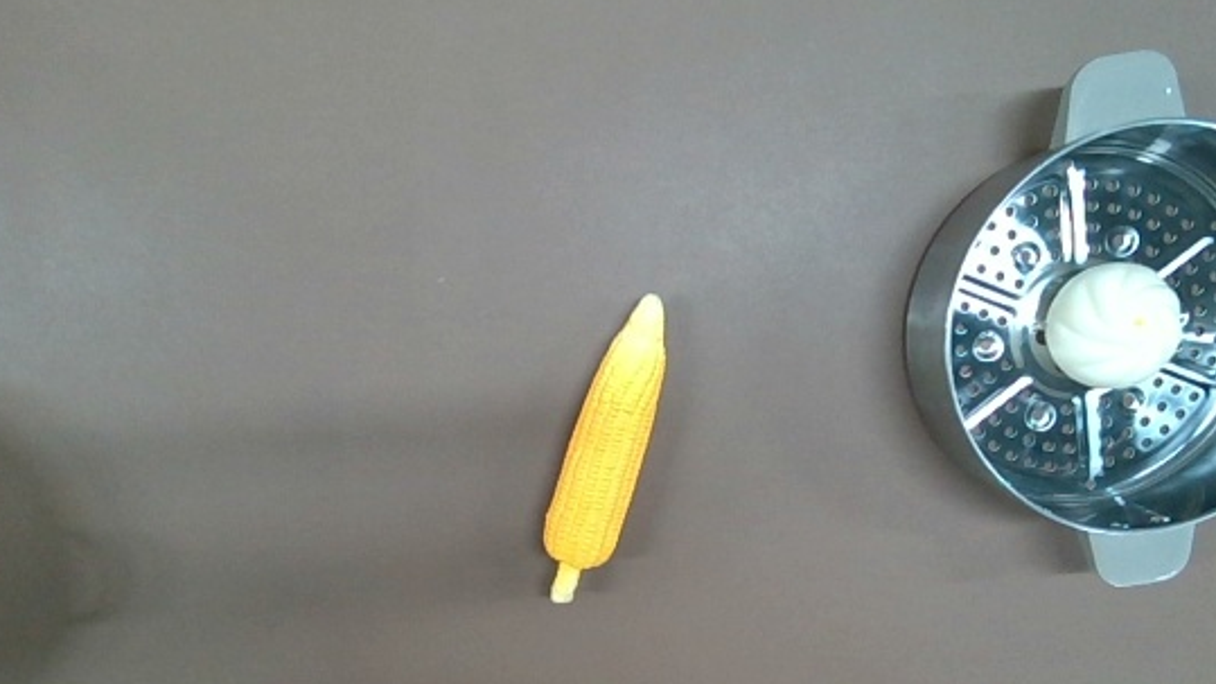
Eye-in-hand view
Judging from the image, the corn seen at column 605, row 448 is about 211 mm long.
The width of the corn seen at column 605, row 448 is 46 mm.
